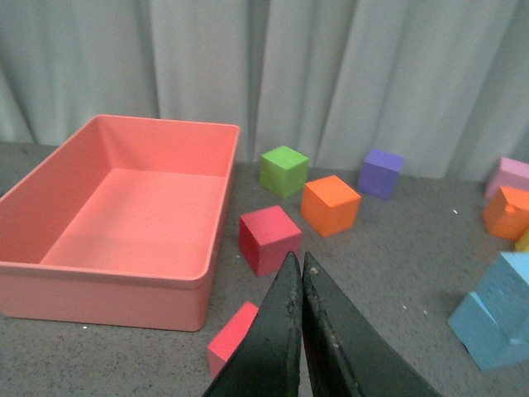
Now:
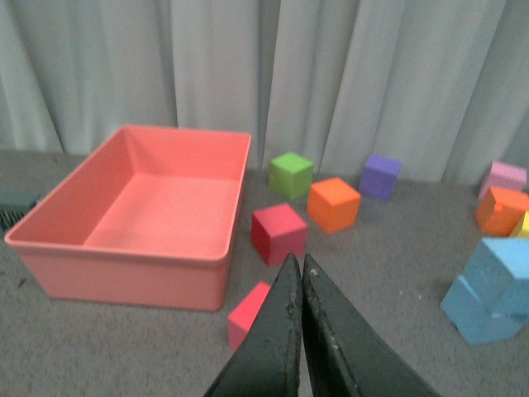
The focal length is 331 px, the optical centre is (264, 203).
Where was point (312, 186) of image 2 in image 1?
[307, 184]
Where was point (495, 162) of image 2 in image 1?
[505, 158]
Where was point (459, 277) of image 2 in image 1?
[471, 293]
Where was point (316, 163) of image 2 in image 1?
[311, 156]
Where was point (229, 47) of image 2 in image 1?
[215, 27]
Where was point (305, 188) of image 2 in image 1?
[299, 186]
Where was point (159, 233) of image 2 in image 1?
[137, 237]
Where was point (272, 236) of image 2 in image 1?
[261, 245]
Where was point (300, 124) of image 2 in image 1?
[294, 115]
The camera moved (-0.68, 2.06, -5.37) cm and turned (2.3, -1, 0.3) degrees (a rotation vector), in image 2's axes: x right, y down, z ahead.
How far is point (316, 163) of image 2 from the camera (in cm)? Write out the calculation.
Match in image 1: (311, 156)
Lens distortion: small
Without the rotation = (311, 156) rotated by (-2.3, 1, -0.3) degrees = (316, 169)
Parallax in y = 169 - 163 = 6 px, too small to triangulate
Depth ≈ 71.8 cm
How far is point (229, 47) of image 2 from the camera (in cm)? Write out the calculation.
Match in image 1: (215, 27)
Lens distortion: small
Without the rotation = (215, 27) rotated by (-2.3, 1, -0.3) degrees = (221, 44)
Parallax in x = 221 - 229 = -8 px, too small to triangulate
Depth ≈ 58.5 cm
